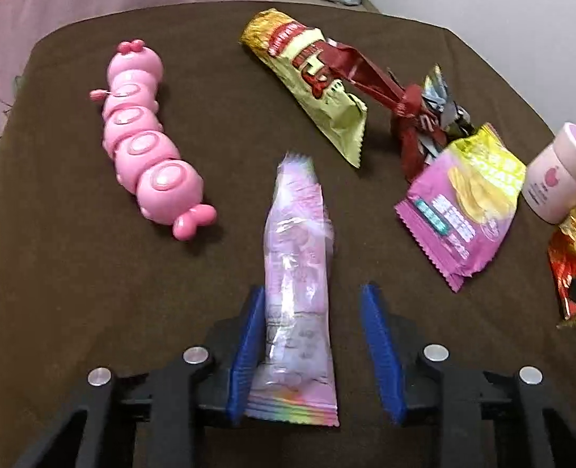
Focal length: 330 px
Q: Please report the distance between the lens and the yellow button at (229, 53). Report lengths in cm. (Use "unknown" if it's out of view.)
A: unknown
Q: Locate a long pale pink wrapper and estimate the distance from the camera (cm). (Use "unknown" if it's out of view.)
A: (296, 259), 12.0 cm
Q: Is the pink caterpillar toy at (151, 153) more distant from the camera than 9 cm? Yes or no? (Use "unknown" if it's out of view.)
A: Yes.
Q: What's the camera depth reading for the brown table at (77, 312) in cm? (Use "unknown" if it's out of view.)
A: About 11.9 cm.
